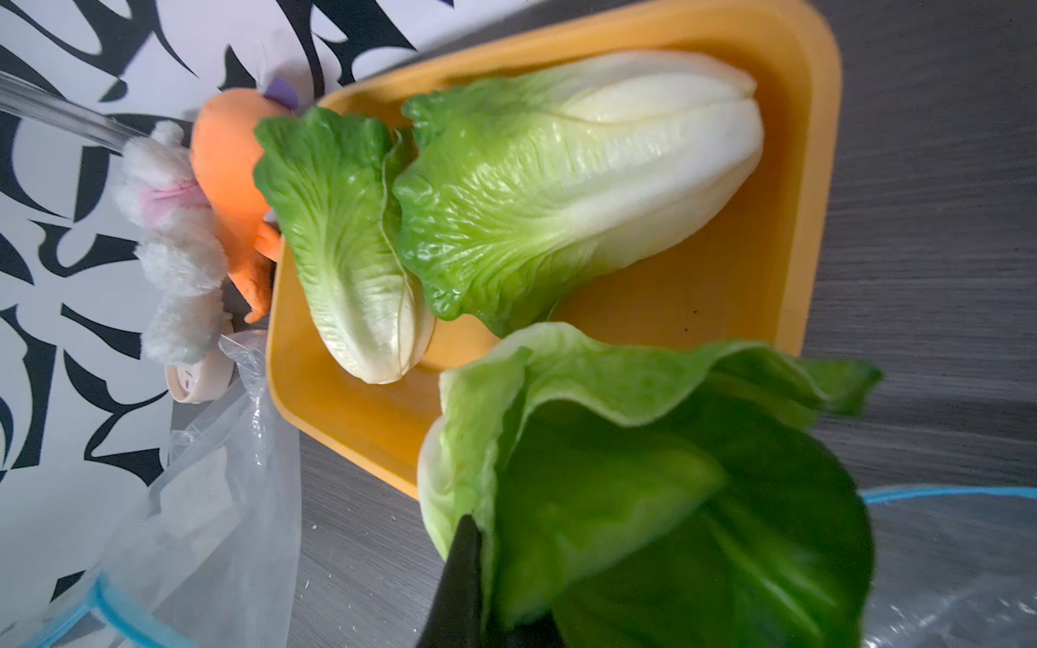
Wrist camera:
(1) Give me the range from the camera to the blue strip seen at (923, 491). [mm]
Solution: 157 mm.
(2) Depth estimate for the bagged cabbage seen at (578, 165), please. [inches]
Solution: 6.0 in.
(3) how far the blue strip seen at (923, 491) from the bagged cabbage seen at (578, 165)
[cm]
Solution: 19.8 cm.
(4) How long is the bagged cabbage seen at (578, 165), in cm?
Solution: 16.9 cm.
